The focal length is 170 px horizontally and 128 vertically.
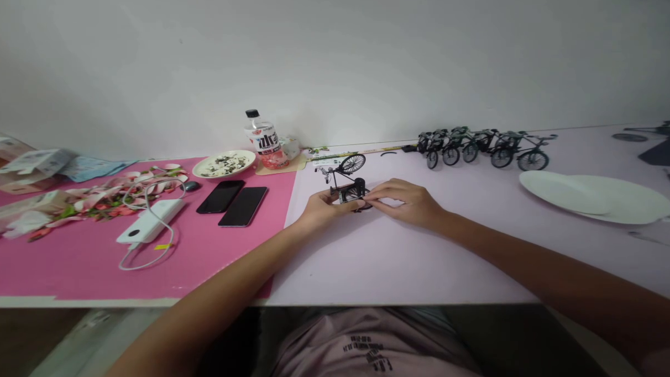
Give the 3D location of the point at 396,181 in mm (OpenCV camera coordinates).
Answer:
(110, -16, 318)

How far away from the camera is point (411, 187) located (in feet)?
0.969

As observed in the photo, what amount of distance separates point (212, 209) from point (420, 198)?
19.15 inches

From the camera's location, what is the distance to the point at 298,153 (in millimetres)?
640

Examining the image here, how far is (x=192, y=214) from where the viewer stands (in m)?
0.438

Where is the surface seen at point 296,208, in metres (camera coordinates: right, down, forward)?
(-0.096, 0.066, 0.429)

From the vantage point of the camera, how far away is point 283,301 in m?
0.268

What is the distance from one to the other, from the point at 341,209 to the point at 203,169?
0.526m

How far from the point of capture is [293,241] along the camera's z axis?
0.941 feet

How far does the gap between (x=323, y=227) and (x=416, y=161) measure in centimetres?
42.9

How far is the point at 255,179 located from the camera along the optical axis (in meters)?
0.548

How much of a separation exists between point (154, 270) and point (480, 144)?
3.014ft

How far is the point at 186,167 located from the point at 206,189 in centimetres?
29.2

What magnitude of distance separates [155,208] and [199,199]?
93 mm

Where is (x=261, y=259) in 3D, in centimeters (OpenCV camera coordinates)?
(-11.5, 14.7, 26.9)

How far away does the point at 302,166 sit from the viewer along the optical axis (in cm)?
57.9

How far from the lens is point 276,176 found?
21.73 inches

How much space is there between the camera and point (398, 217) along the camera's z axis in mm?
311
